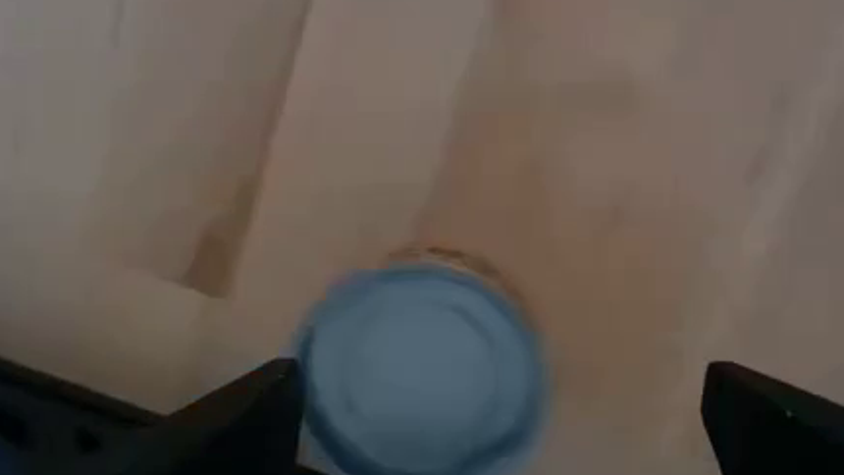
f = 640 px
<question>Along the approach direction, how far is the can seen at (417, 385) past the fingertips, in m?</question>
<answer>0.047 metres or so.</answer>
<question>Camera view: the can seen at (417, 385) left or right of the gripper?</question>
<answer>Confirmed: left.</answer>
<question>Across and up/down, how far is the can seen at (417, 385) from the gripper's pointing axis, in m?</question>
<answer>Move the gripper 0.020 metres left and 0.024 metres down.</answer>
